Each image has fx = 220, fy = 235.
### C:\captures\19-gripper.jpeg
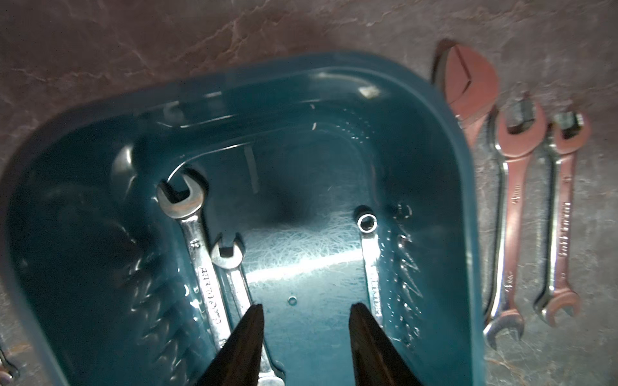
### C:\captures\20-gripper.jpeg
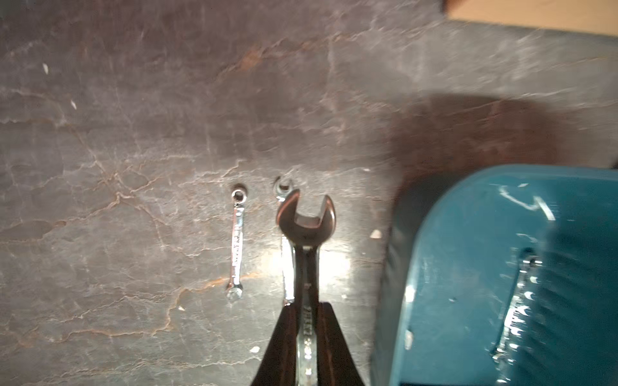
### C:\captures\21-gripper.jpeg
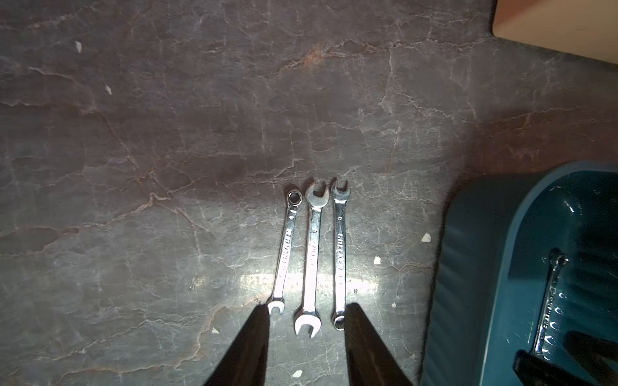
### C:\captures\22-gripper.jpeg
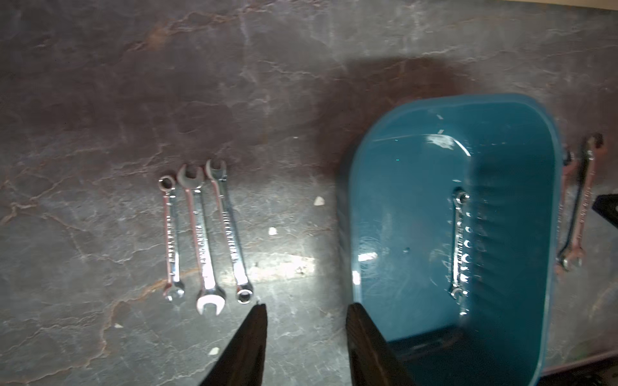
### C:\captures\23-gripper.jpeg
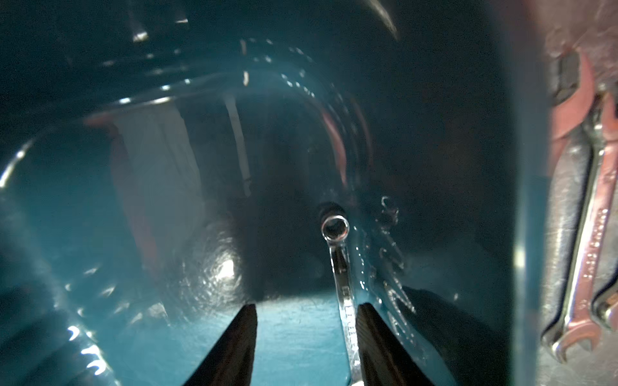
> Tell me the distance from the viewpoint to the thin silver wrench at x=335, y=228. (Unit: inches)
4.0 inches
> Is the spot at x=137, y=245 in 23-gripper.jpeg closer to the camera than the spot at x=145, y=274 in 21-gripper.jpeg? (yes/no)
yes
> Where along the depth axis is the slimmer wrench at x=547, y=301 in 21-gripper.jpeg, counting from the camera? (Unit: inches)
8.5 inches
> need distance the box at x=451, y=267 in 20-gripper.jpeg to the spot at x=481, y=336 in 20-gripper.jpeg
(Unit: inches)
3.1 inches
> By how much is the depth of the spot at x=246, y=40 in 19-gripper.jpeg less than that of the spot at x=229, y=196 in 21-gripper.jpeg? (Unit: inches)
1.7 inches
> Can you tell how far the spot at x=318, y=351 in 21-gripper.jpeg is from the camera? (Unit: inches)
7.5 inches
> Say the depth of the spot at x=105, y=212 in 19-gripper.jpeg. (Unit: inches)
3.9 inches
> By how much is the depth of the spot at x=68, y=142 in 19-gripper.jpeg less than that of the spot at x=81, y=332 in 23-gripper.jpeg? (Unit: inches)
1.2 inches
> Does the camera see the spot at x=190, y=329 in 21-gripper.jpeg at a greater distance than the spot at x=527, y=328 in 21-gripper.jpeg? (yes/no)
no
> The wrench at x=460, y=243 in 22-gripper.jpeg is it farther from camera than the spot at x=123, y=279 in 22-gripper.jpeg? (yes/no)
yes
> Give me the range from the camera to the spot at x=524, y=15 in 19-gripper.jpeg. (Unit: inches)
5.2 inches
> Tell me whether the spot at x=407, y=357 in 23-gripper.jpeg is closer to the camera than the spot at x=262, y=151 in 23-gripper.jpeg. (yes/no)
yes
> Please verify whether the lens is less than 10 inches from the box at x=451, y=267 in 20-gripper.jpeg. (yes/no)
yes
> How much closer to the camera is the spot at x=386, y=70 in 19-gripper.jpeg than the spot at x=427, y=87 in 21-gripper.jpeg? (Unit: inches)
4.3 inches
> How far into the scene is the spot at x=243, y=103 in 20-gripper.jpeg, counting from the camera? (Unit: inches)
6.8 inches
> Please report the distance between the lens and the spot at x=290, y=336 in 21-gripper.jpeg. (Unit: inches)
7.3 inches
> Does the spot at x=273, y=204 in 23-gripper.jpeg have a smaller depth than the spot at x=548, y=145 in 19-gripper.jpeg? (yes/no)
yes
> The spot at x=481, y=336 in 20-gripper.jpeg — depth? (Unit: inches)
8.4 inches
